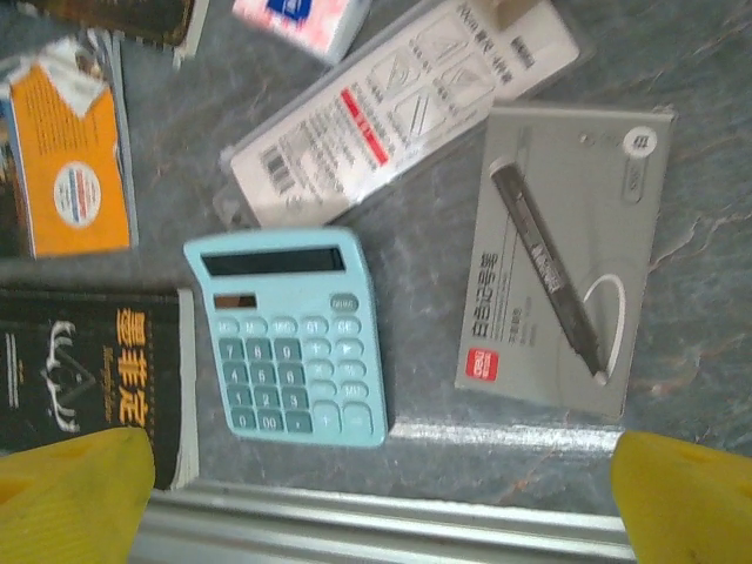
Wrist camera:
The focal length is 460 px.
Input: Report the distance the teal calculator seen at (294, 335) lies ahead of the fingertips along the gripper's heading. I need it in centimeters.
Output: approx. 17.9 centimeters
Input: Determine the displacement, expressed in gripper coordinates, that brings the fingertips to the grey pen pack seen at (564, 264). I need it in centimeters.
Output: right 9.0 centimeters; down 2.0 centimeters; forward 13.7 centimeters
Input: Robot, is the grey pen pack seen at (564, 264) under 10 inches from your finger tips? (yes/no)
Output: yes
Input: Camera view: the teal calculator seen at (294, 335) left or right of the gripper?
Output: left
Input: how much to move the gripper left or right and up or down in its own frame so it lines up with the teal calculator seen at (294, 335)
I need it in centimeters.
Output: left 5.6 centimeters; down 8.9 centimeters
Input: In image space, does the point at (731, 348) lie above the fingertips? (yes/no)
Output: yes
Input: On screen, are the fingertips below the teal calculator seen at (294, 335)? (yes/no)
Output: yes
